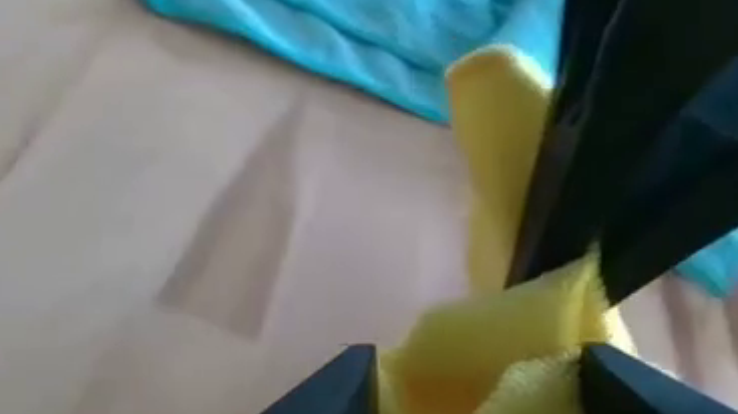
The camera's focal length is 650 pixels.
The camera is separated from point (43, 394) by 16.3 cm.
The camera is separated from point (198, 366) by 18.4 cm.
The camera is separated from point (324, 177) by 25.4 cm.
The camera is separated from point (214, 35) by 27.6 cm.
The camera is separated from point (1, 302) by 17.3 cm.
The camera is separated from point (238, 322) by 19.9 cm.
